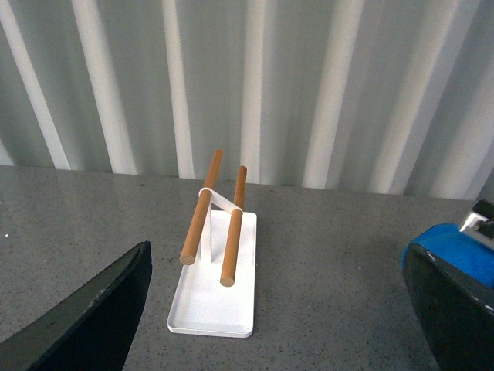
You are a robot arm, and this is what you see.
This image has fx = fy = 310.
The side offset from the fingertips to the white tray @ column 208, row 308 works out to 5.8 centimeters to the left.
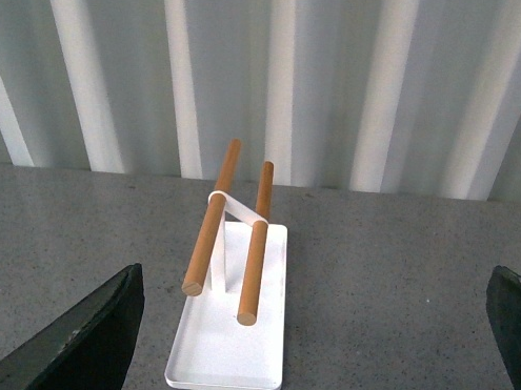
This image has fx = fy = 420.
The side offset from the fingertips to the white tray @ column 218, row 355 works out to 6.1 centimeters to the left.
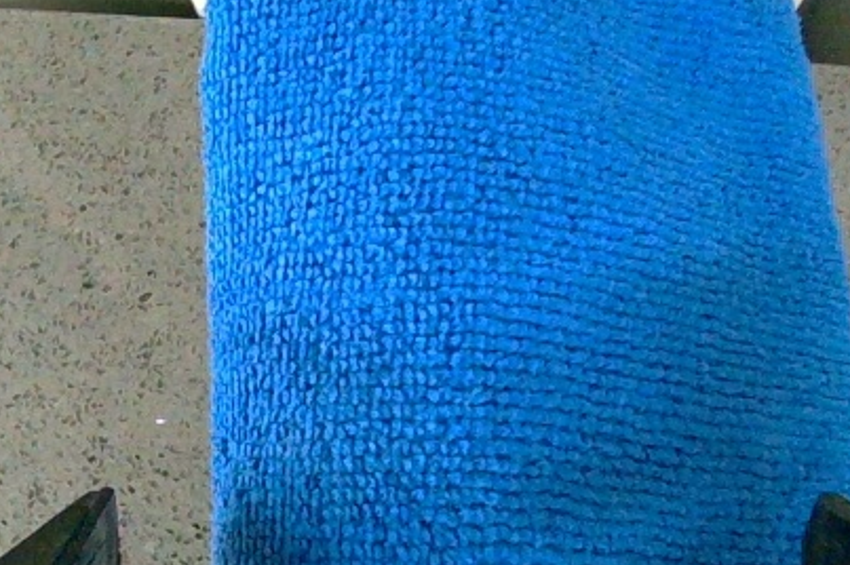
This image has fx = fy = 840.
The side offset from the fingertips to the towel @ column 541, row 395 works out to 1.1 centimeters to the right.
